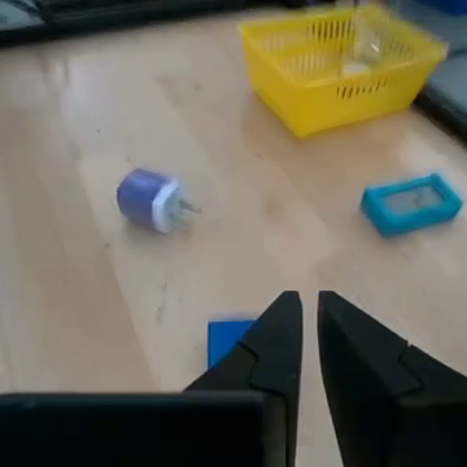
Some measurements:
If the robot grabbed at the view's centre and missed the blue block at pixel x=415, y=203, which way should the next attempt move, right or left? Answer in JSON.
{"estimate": "right"}

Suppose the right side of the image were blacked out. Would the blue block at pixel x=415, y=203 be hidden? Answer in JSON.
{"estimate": "yes"}

